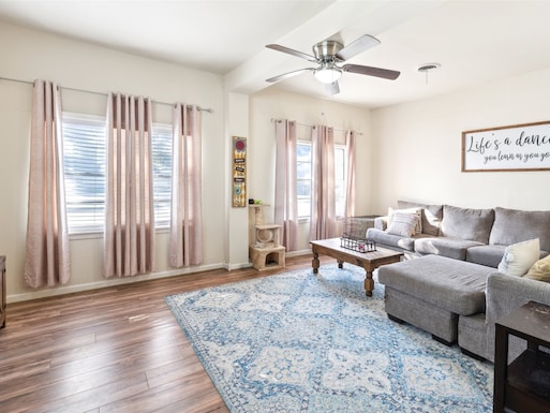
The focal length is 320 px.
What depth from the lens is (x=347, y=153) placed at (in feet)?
18.5

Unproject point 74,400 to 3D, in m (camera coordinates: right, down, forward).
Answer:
(-1.12, 1.09, 1.86)

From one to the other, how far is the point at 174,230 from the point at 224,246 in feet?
2.56

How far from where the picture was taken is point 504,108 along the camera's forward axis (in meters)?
4.05

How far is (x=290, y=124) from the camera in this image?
4.92 m

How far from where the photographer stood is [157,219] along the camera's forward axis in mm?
4037

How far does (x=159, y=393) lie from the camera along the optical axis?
190cm

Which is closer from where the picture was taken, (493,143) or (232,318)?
(232,318)

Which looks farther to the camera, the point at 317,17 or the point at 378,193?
the point at 378,193

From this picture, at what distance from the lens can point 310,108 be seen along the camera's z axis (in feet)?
17.1

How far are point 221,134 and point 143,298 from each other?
2283 mm

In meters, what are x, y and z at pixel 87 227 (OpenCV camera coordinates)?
(-2.06, 0.24, 3.64)

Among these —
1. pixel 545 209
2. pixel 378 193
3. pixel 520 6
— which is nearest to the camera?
pixel 520 6

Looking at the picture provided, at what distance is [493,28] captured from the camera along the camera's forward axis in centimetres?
270

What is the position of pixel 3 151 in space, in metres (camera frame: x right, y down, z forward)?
(-2.58, -0.52, 3.21)

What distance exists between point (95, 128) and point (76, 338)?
2.19 m

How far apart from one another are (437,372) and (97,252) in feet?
11.7

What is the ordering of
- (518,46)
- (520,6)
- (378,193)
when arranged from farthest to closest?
(378,193) > (518,46) > (520,6)

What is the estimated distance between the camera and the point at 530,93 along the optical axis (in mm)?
3786

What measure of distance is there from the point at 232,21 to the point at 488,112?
11.9 feet

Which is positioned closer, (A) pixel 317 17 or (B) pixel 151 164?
(A) pixel 317 17

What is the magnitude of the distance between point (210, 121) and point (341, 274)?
8.73ft

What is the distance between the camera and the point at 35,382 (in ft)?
6.69
